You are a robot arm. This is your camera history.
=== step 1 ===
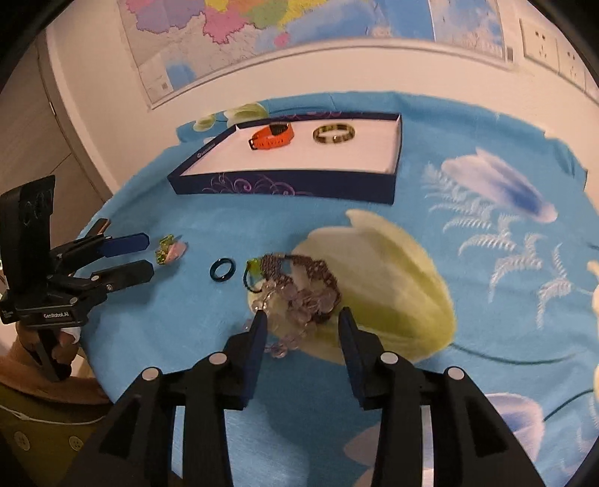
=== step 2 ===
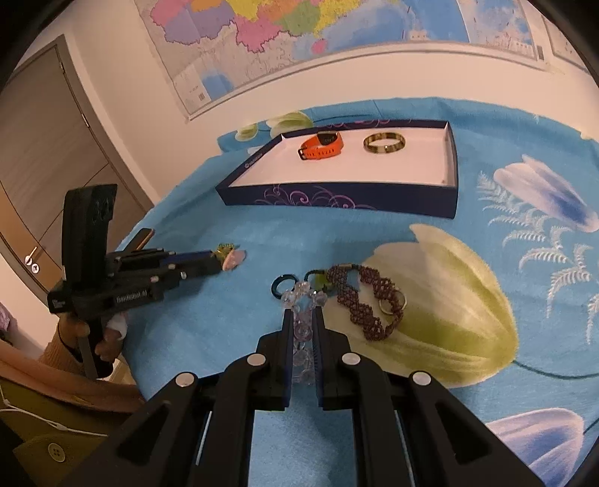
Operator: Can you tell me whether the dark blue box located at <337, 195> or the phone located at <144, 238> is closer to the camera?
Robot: dark blue box
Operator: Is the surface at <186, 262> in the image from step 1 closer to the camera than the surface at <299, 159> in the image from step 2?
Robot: Yep.
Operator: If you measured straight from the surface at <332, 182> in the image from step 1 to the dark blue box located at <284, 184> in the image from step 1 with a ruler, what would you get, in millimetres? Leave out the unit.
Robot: 50
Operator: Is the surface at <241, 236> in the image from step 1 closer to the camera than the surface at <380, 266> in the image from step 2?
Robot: Nope.
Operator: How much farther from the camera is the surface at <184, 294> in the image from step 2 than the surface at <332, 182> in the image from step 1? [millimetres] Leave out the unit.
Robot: 29
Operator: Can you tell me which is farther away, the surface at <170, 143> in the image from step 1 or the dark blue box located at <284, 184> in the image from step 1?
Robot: surface at <170, 143> in the image from step 1
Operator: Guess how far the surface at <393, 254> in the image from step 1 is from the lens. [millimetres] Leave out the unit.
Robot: 154
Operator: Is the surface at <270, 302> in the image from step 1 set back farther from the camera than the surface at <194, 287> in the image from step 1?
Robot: Nope.
